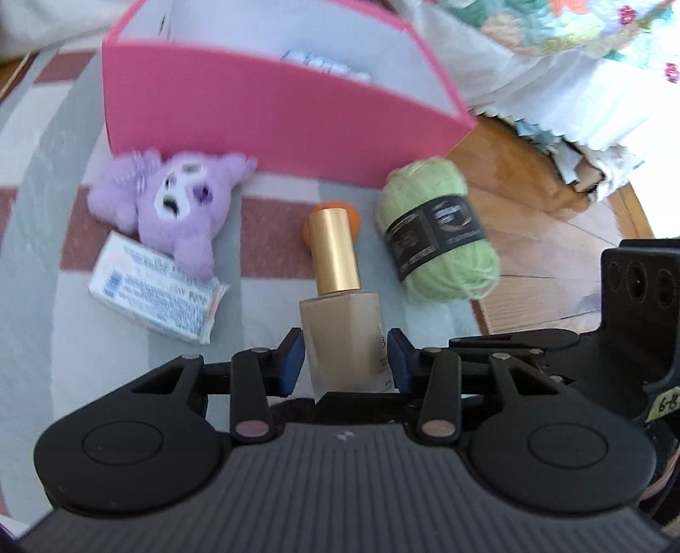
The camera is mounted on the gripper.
<question>Distance of the open pink box at (276, 115) relative to the frosted foundation bottle at (340, 336)?</question>
<answer>The distance is about 15.2 cm.</answer>
<question>what is distance between the purple plush toy at (174, 204) and the green yarn ball at (442, 230)</question>
<answer>About 18.5 cm apart.</answer>
<question>How far is the purple plush toy at (174, 204) from me, looking through this camera?</question>
<answer>17.2 cm.</answer>
<question>What distance is there between the white printed carton at (157, 298) and the surface at (225, 40)?</question>
<answer>Best guess: 31.9 cm.</answer>
